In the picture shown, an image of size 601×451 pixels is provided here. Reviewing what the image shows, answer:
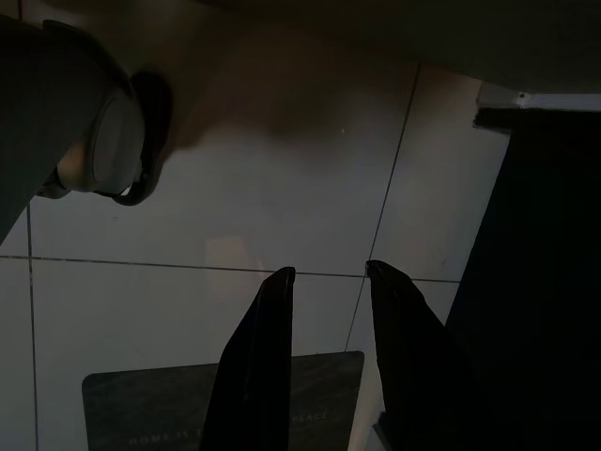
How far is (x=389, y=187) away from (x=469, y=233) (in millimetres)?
202

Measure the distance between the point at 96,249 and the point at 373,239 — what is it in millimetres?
452

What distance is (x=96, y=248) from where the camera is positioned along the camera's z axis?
0.570m

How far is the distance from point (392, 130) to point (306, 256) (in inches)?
9.99

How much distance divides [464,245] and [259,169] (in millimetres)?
426

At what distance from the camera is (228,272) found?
64.2cm

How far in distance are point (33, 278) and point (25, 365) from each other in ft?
0.506

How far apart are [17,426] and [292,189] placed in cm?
59.8

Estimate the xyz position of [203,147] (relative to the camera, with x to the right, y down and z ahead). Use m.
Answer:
(-0.140, -0.103, 0.555)

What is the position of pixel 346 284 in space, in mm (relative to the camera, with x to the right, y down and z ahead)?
(87, 120, 705)

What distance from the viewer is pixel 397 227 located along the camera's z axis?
68.9cm

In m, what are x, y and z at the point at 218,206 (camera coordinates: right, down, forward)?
(-0.127, -0.020, 0.595)

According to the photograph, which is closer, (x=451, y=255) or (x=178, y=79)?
(x=178, y=79)

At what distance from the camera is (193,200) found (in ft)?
1.907

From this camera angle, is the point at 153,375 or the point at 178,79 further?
the point at 153,375

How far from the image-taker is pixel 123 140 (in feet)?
0.838

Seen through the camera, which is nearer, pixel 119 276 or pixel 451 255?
pixel 119 276

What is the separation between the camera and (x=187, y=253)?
0.611 metres

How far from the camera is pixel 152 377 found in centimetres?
66.7

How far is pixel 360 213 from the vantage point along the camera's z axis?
661mm

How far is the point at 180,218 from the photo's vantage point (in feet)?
1.927
